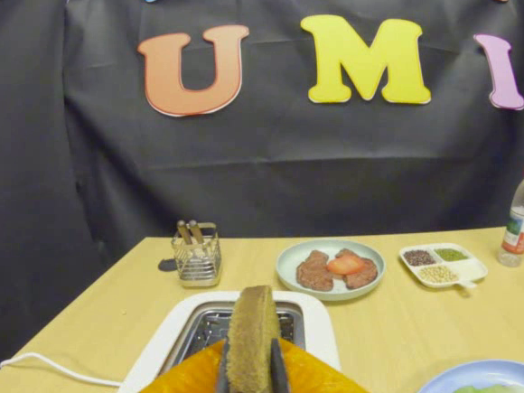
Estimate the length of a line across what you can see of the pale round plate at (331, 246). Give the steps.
Real size ≈ 20.8 cm
Edges: (276, 270), (385, 270)
Size in pixels = 385 − 276 = 109 px
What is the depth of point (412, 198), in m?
0.776
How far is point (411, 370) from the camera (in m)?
0.268
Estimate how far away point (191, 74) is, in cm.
70.7
